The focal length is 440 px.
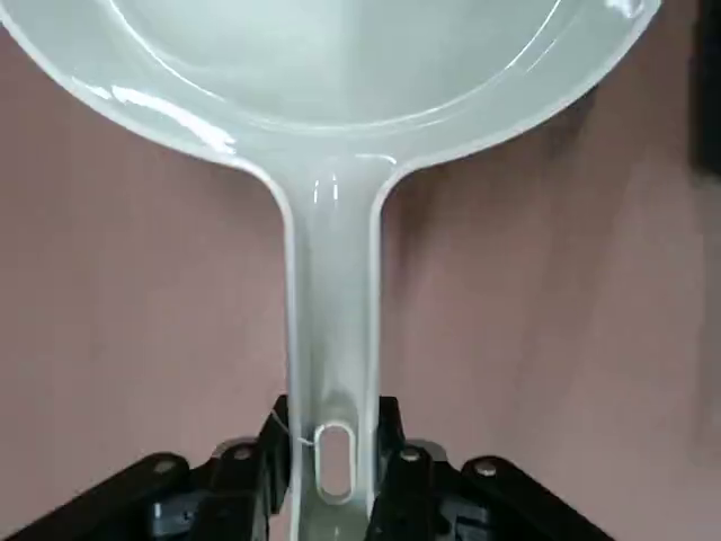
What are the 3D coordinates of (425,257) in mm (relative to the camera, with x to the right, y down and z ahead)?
(35, -11, 244)

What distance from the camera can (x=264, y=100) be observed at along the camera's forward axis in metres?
0.17

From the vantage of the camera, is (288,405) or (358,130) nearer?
(288,405)

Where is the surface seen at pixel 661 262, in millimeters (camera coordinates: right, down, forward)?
(168, -8, 243)

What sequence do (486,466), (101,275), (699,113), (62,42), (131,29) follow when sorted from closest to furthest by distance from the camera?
(486,466) < (62,42) < (131,29) < (699,113) < (101,275)

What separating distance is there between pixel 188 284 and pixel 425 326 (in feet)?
0.46

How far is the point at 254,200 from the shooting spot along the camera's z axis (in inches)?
9.20

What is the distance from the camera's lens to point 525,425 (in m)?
0.28

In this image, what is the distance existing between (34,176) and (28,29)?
13.5 cm

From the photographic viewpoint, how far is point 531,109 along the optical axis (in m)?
0.14

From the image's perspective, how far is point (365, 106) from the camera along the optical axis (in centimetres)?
16.7

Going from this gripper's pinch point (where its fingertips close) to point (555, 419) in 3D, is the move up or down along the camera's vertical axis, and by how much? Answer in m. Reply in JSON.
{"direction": "down", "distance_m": 0.041}

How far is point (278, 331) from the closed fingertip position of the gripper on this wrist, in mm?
113

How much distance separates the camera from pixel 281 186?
13.5 cm

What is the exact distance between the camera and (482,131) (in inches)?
5.44

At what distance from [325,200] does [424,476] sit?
8.8 centimetres

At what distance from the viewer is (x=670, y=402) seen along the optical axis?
274 millimetres

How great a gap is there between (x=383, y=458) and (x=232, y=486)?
41mm

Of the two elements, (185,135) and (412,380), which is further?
(412,380)

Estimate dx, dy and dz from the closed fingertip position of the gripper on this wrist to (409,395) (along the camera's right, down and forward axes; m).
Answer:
(0.038, 0.023, 0.117)

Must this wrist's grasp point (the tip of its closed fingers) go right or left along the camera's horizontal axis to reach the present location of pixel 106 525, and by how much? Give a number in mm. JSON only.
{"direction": "left", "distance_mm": 42}

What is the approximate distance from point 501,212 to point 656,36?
0.350ft

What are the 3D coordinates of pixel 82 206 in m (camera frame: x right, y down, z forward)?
(-0.152, -0.038, 0.236)

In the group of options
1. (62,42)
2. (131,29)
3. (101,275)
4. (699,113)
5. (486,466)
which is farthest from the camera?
(101,275)

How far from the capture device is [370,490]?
14.1 centimetres

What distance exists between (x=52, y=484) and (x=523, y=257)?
0.34 m
